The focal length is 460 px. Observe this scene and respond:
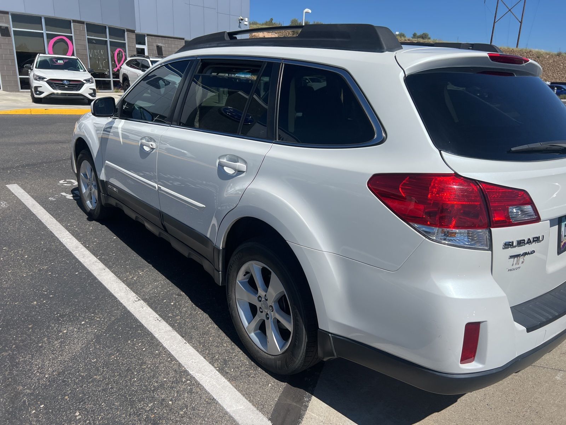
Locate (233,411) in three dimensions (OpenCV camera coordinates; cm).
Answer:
(-26, 105, 241)

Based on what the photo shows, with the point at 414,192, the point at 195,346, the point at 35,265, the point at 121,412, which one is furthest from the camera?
the point at 35,265

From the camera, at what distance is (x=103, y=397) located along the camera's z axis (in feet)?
8.12

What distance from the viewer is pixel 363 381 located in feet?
8.93

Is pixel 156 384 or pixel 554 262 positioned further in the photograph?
pixel 156 384

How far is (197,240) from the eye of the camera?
3.14 m

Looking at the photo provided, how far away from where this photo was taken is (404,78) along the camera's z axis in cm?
204

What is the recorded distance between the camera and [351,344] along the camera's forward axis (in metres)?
2.16

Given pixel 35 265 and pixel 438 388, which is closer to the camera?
pixel 438 388

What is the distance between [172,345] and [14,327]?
3.60 ft

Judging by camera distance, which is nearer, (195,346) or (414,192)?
(414,192)

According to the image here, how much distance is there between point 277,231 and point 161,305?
4.75 ft

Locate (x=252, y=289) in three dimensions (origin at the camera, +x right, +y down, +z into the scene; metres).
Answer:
(-0.19, 0.47, 2.80)

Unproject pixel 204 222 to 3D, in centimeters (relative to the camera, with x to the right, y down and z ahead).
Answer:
(-52, 7, 301)

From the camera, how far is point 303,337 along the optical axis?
2367mm

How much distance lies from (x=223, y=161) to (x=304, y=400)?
145cm

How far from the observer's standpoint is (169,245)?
4.59 metres

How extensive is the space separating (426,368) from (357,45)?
1.56 m

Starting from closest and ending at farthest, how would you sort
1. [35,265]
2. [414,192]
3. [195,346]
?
[414,192]
[195,346]
[35,265]

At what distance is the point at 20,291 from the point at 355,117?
293 cm

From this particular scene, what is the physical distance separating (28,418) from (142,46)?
24.7 metres

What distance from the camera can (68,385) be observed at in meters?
2.56

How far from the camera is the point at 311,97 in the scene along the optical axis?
8.05ft
